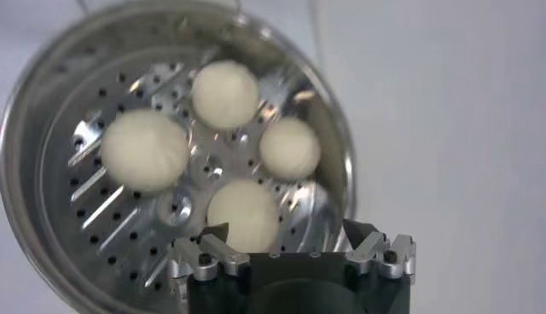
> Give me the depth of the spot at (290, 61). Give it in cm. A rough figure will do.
About 32 cm
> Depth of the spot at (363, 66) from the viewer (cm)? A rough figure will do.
About 55 cm
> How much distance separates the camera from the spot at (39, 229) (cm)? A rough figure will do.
About 19 cm
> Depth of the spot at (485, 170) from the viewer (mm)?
About 381 mm
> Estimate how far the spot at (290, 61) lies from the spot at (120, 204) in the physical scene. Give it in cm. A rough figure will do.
About 23 cm
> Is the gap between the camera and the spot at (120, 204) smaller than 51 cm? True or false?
True
